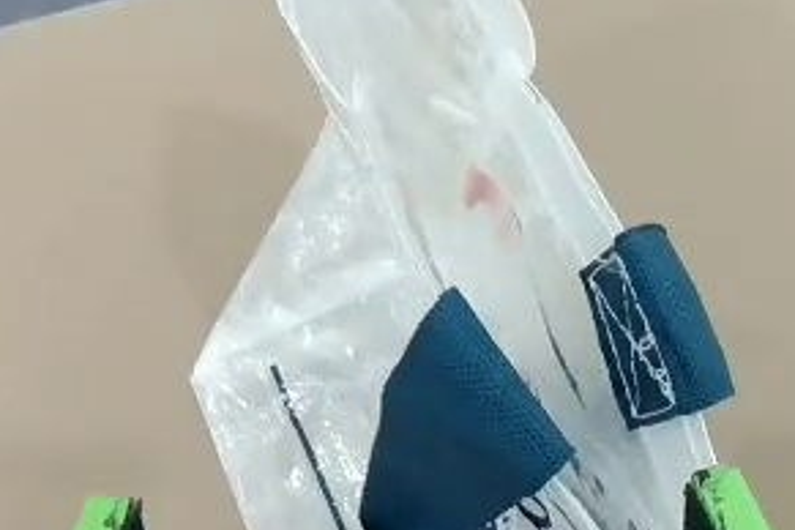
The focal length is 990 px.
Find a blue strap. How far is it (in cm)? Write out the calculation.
Pixel: (648, 315)
Edge pixels: (598, 340), (703, 309)
Apparent size = √((703 − 598)² + (340 − 309)²) = 109 px
Actual size ≈ 2.0 cm
Depth = focal length × actual size / apparent size = 990 × 2.0 / 109 = 18.2 cm
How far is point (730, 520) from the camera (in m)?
0.122
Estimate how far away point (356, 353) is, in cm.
41.3
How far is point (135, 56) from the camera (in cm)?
45.0
